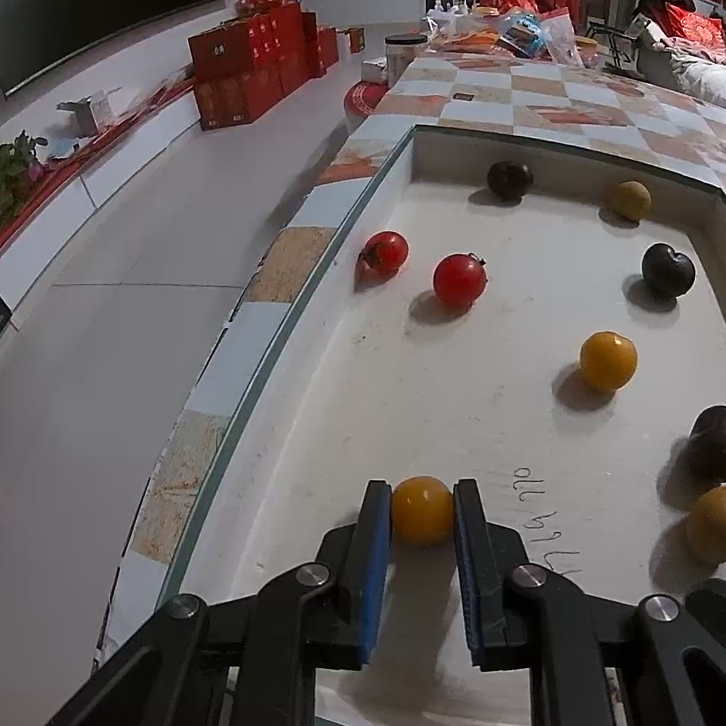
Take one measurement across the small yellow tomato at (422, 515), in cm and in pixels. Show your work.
Physical size ≈ 2.0 cm
Edge pixels: (422, 476), (422, 545)
Size in pixels = 545 - 476 = 69 px
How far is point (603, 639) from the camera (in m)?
0.063
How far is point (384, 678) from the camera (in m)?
0.100
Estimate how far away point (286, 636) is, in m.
0.061
